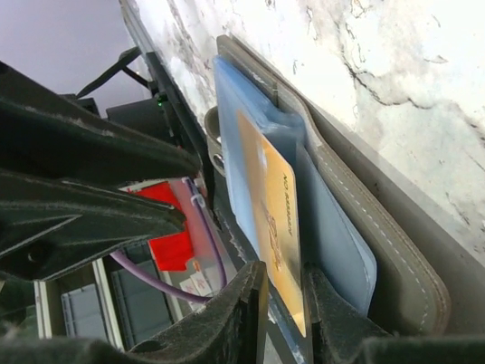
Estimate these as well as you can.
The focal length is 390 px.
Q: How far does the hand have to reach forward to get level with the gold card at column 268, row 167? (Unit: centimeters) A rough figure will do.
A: 3 cm
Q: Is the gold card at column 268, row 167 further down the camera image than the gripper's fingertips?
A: no
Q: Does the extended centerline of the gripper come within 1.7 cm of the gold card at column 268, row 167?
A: no
